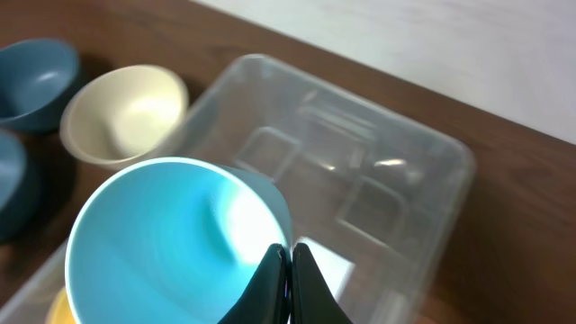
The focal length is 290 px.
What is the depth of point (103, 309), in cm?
10.3
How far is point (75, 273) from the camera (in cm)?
9.8
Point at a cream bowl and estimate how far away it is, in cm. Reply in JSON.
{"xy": [124, 112], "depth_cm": 46.2}
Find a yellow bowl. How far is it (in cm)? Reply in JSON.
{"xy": [57, 309], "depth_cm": 24.8}
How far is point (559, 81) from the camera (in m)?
0.361
